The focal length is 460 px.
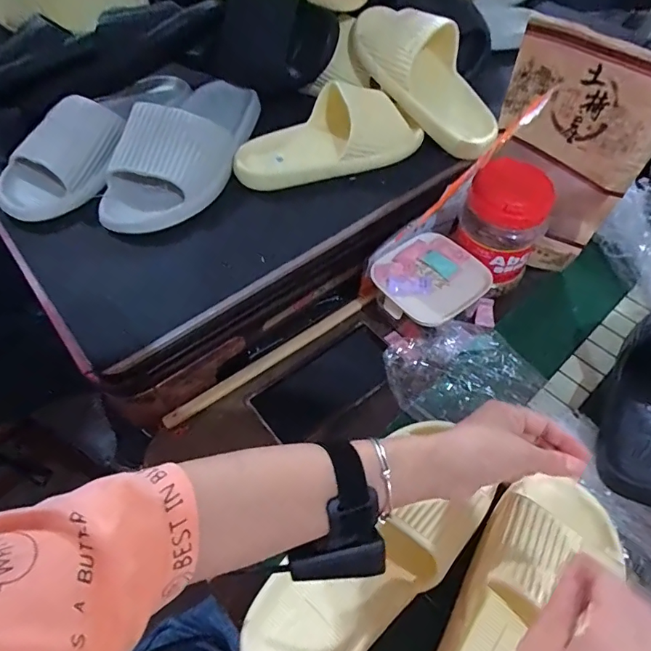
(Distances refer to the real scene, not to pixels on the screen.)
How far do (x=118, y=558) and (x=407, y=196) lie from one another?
451 mm

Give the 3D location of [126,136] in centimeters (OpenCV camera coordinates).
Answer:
(-22.4, -21.3, 51.4)

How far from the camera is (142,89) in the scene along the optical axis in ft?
1.999

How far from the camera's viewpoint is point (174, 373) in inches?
17.72

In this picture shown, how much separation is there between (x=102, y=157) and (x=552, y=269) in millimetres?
554

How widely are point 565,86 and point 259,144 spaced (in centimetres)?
34.1

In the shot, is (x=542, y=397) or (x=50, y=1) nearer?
(x=542, y=397)

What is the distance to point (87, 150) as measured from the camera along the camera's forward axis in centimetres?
50.1

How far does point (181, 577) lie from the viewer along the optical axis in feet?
0.828

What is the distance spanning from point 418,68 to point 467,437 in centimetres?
44.5

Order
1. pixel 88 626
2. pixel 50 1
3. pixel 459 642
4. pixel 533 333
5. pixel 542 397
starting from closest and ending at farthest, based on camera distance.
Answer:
pixel 88 626, pixel 459 642, pixel 542 397, pixel 533 333, pixel 50 1

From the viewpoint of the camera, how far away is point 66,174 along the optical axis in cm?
50.2

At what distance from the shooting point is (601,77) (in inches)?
18.06

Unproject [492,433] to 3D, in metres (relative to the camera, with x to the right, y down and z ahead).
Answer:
(0.120, 0.077, 0.327)

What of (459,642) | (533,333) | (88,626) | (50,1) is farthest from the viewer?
(50,1)

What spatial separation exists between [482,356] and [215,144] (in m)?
0.376

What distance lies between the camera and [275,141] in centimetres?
55.2

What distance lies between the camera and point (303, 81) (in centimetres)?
59.0

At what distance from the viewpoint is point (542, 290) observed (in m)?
0.571

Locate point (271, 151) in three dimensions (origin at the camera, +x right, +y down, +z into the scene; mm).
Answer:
(-64, -206, 542)

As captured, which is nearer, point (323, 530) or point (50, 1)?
point (323, 530)

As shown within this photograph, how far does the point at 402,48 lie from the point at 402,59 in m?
0.011

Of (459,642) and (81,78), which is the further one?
(81,78)
